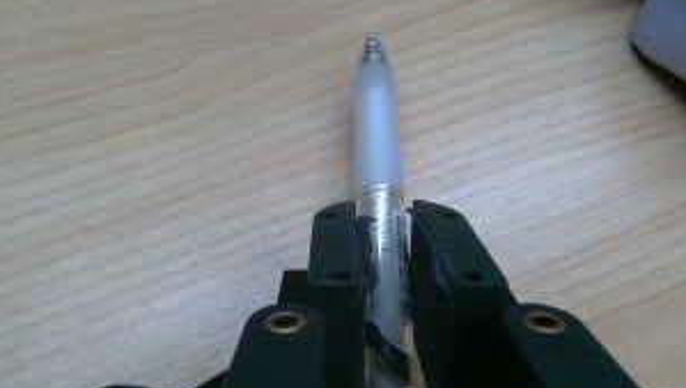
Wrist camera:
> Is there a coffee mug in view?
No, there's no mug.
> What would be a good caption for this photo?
A black gripper closes around a white and clear pen on a table.
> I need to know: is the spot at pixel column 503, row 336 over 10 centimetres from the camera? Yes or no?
no
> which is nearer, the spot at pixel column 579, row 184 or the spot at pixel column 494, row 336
the spot at pixel column 494, row 336
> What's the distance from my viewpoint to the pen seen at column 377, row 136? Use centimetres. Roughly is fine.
roughly 11 centimetres
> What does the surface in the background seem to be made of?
Light wood or wood-effect laminate
